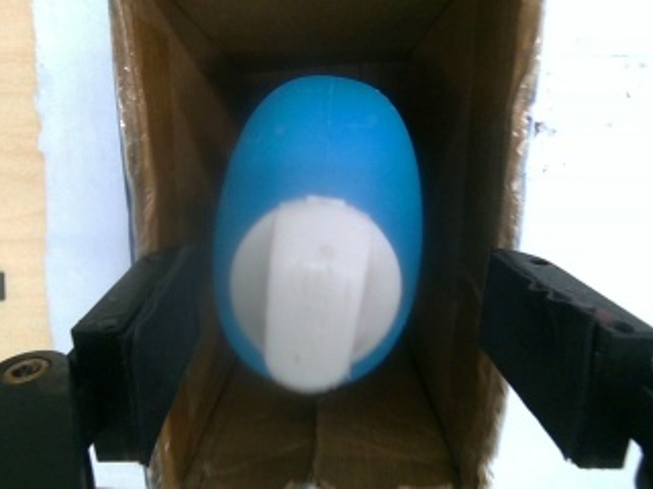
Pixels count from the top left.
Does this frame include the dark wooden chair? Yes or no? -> no
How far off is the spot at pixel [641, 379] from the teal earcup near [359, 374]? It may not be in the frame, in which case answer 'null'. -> null
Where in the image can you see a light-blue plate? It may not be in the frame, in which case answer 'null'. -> null
